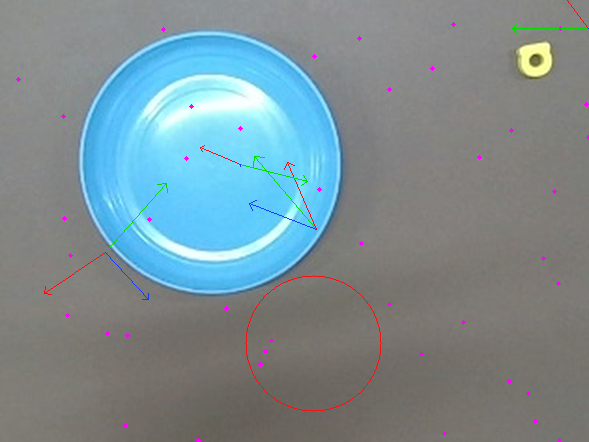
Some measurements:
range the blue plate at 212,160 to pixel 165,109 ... 5 cm
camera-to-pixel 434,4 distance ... 57 cm
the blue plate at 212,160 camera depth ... 56 cm
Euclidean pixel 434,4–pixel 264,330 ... 29 cm
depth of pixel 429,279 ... 59 cm
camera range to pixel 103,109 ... 54 cm
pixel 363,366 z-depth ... 60 cm
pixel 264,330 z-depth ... 59 cm
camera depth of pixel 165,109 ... 56 cm
